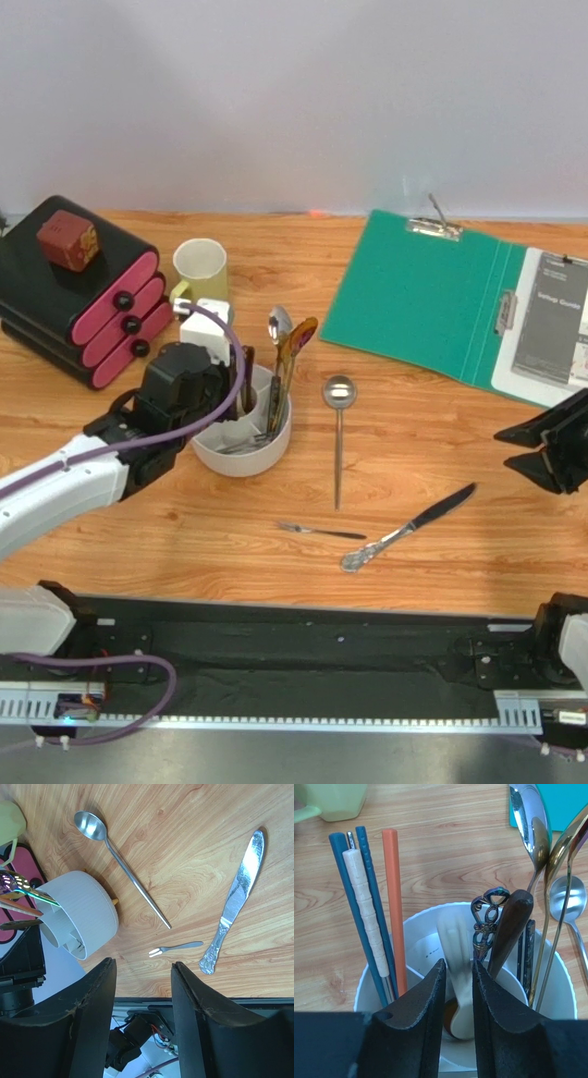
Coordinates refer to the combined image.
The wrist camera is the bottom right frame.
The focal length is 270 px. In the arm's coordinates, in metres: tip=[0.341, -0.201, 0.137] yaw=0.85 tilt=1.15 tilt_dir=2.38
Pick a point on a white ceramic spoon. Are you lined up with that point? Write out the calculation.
White ceramic spoon: pixel (454, 944)
Going straight down, the gripper lands at: (458, 967)
Gap right in the image ≈ -0.004 m
Gap up in the image ≈ 0.012 m
Image right, in the arm's axes = (cos(yaw), sin(yaw)) = (cos(0.85), sin(0.85)) = (0.660, 0.751)
Image up, in the arm's axes = (-sin(yaw), cos(yaw)) = (-0.751, 0.660)
Move = gap right · image right + gap up · image up = -0.004 · (0.660, 0.751) + 0.012 · (-0.751, 0.660) = (-0.012, 0.005) m
Goal = tip + move = (0.341, -0.201) + (-0.012, 0.005) = (0.329, -0.196) m
Distance to move = √((-0.012)² + 0.005²) = 0.013 m
Lined up (within 0.02 m)? 0.013 < 0.02, so yes
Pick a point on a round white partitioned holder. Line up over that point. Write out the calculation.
Round white partitioned holder: pixel (562, 983)
Going straight down, the gripper lands at: (458, 967)
Gap right in the image ≈ 0.078 m
Gap up in the image ≈ -0.004 m
Image right, in the arm's axes = (cos(yaw), sin(yaw)) = (cos(0.85), sin(0.85)) = (0.660, 0.751)
Image up, in the arm's axes = (-sin(yaw), cos(yaw)) = (-0.751, 0.660)
Move = gap right · image right + gap up · image up = 0.078 · (0.660, 0.751) + (-0.004) · (-0.751, 0.660) = (0.054, 0.056) m
Goal = tip + move = (0.341, -0.201) + (0.054, 0.056) = (0.395, -0.145) m
Distance to move = √(0.054² + 0.056²) = 0.078 m
Lined up before the move (within 0.02 m)? 0.078 ≥ 0.02, so no
